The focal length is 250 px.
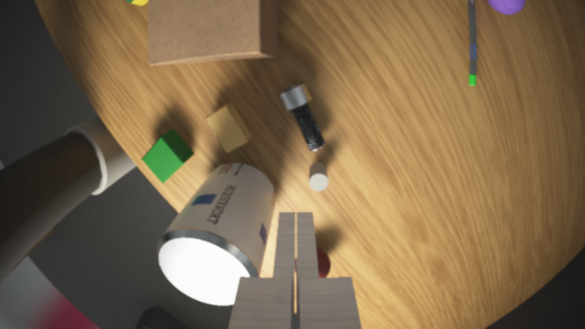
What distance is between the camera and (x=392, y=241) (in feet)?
0.854

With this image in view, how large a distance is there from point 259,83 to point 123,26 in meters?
0.159

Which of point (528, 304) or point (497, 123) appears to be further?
point (528, 304)

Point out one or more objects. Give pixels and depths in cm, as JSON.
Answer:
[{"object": "cap", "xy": [318, 176], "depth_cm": 20.6}, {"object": "bolt", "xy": [303, 113], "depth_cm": 19.2}, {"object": "block", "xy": [228, 127], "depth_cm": 20.0}, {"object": "box", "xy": [211, 30], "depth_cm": 11.6}, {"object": "can", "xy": [219, 234], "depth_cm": 13.7}, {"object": "pencil", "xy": [473, 42], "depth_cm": 16.4}]

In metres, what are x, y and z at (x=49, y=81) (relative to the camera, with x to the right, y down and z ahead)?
(-1.632, -0.556, 1.022)

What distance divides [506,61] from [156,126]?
0.366 metres

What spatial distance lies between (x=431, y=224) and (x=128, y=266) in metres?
2.160

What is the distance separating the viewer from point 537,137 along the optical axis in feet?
0.644

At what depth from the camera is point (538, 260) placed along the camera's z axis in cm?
27.8

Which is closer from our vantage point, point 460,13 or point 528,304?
point 460,13

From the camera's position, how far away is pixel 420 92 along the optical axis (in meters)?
0.195

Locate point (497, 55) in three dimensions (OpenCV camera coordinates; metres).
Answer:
(0.205, -0.109, 0.170)

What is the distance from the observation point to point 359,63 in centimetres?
19.0

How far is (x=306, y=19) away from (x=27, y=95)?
2267mm

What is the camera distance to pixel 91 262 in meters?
1.676

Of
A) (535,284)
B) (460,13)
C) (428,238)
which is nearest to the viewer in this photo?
(460,13)

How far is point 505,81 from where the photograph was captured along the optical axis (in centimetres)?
17.9

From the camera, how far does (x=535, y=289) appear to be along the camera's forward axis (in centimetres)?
31.6
